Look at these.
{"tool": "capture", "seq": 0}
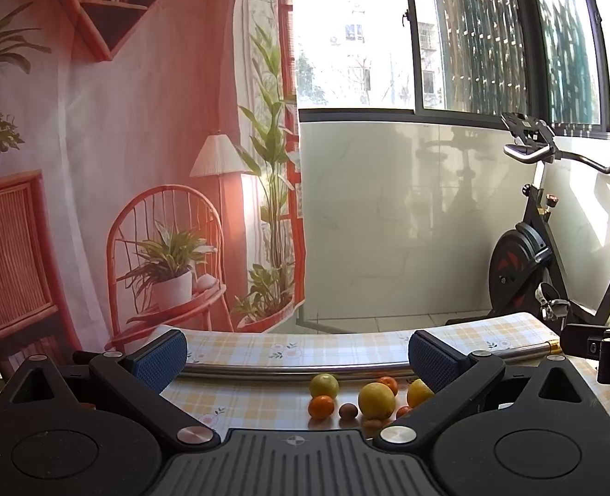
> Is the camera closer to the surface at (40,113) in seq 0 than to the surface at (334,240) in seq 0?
yes
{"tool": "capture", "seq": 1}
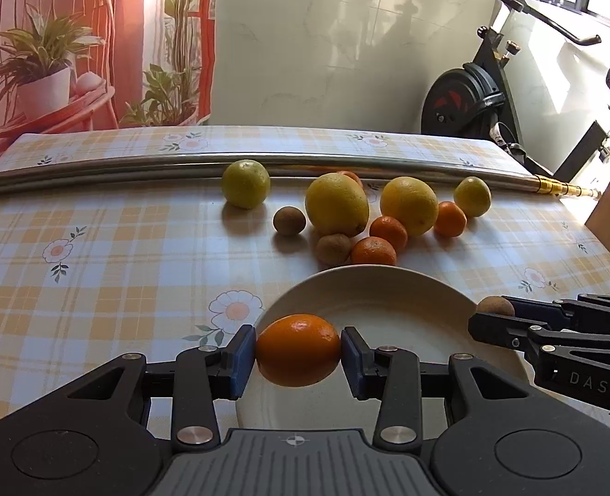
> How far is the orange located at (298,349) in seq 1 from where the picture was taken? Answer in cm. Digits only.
13
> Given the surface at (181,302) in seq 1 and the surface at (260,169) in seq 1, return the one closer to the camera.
surface at (181,302) in seq 1
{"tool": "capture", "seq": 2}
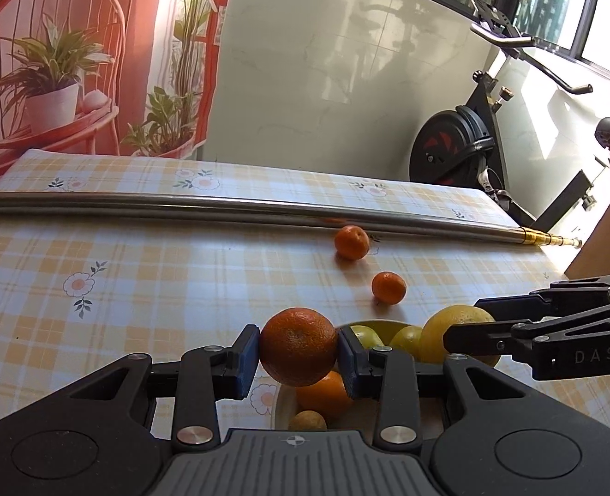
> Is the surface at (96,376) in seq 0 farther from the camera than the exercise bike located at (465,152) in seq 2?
no
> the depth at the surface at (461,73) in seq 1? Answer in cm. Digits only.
114
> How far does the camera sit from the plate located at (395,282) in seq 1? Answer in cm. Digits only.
26
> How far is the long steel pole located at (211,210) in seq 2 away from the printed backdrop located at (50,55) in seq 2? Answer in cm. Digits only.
50
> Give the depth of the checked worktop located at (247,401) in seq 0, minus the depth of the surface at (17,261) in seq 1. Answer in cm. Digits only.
29
